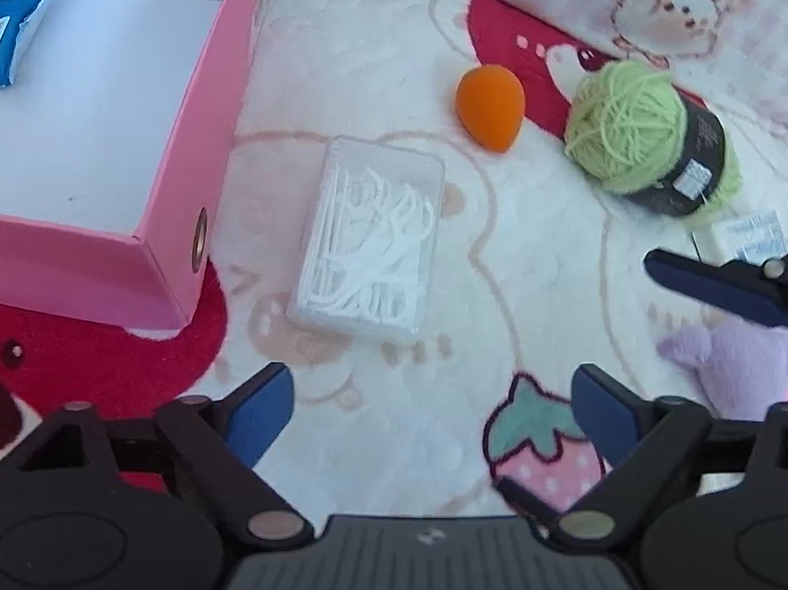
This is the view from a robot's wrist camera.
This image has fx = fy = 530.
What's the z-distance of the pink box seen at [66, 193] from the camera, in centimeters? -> Approx. 21.3 centimeters
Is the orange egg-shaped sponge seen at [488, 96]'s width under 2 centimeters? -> No
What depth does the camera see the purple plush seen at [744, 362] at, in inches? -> Approx. 10.2 inches
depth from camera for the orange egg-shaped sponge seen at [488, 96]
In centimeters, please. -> Approx. 28.4 centimeters
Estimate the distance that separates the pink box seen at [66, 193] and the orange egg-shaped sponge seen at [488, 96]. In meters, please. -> Approx. 0.228 meters
